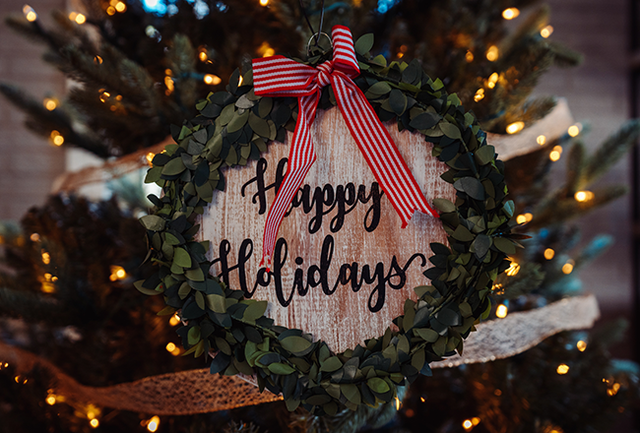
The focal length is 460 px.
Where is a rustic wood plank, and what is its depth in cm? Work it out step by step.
Pixel: (350, 241)
Edge pixels: (212, 257), (454, 196)
Span in the image = √((454 − 212)² + (257 − 196)²) = 250 px
Real span ≈ 23.8 cm
Depth = focal length × real span ÷ span in the image = 460 × 23.8 ÷ 250 = 43.8 cm
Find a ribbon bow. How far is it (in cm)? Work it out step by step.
Pixel: (355, 120)
Edge pixels: (279, 55), (403, 226)
Span in the image = √((403 − 279)² + (226 − 55)²) = 211 px
Real span ≈ 19.1 cm
Depth = focal length × real span ÷ span in the image = 460 × 19.1 ÷ 211 = 41.6 cm
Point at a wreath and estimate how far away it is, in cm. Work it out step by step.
Pixel: (292, 347)
Edge pixels: (136, 282), (511, 215)
Span in the image = √((511 − 136)² + (282 − 215)²) = 381 px
Real span ≈ 35.0 cm
Depth = focal length × real span ÷ span in the image = 460 × 35.0 ÷ 381 = 42.3 cm
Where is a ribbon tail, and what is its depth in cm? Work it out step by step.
Pixel: (291, 177)
Edge pixels: (264, 264), (315, 94)
Span in the image = √((315 − 264)² + (264 − 94)²) = 177 px
Real span ≈ 15.9 cm
Depth = focal length × real span ÷ span in the image = 460 × 15.9 ÷ 177 = 41.3 cm
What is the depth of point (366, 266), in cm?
43.7
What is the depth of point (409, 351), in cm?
41.6
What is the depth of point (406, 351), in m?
0.413
